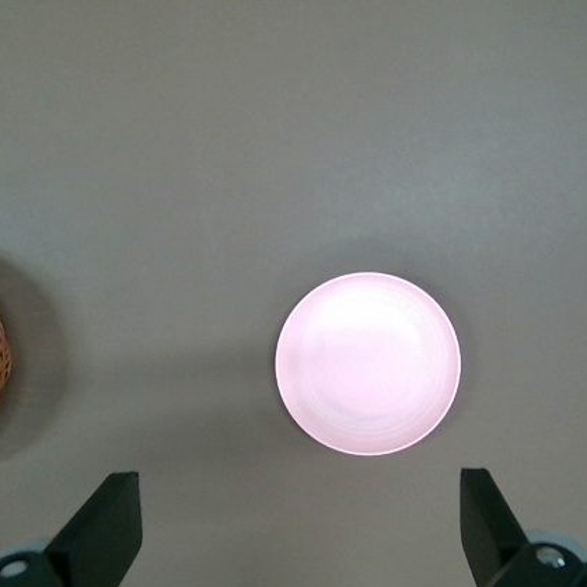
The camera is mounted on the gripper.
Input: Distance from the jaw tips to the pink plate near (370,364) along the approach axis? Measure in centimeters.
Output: 42.6
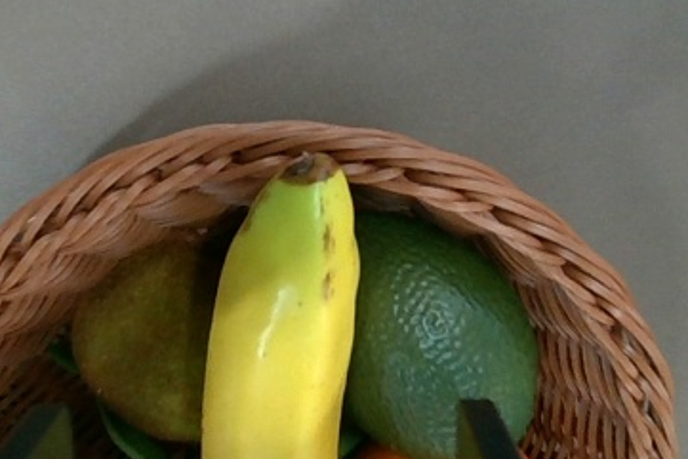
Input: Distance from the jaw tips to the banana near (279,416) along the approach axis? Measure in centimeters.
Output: 3.0
